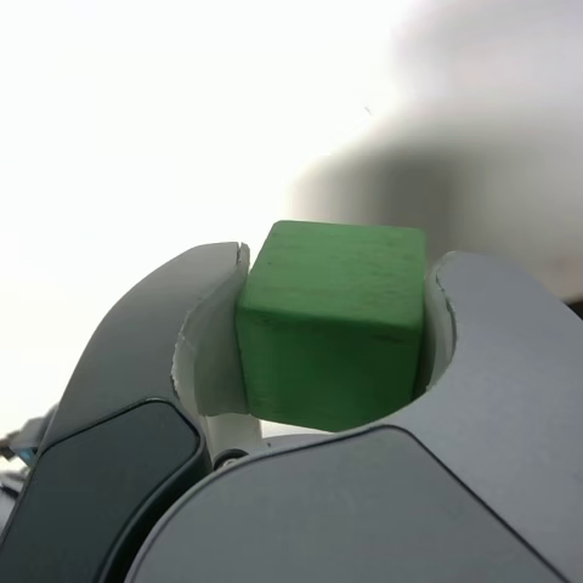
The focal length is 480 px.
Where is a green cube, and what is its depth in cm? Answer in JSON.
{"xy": [329, 309], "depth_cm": 9.6}
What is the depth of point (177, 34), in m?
0.21
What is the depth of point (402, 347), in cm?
9.3
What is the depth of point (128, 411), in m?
0.07
